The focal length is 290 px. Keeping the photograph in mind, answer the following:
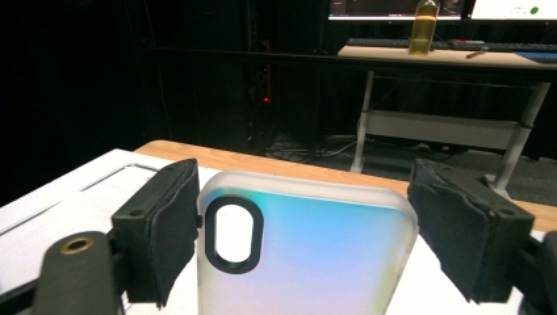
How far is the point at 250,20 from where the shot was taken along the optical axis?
1631 mm

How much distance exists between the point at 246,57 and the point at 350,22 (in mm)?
685

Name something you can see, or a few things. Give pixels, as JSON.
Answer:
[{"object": "phone case", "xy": [309, 256]}]

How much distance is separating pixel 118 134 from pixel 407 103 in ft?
5.08

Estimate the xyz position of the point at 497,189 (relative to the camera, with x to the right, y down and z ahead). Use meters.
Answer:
(1.166, 0.173, 1.506)

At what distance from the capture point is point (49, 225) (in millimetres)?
344

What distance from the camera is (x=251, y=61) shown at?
1055 millimetres

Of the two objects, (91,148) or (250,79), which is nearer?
(91,148)

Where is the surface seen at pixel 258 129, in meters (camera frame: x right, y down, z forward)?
(-0.132, -0.187, 1.912)

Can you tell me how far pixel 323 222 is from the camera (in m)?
0.08

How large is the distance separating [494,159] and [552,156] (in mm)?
340

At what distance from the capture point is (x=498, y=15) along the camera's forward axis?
4.088ft

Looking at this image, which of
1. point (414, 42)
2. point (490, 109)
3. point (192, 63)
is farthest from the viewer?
point (490, 109)

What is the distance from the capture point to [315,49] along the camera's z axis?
147.4cm

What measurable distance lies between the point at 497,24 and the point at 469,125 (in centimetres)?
49.2

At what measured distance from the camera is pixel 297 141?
6.594ft

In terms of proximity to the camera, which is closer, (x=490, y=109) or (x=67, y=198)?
(x=67, y=198)

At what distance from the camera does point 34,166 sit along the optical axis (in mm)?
1019
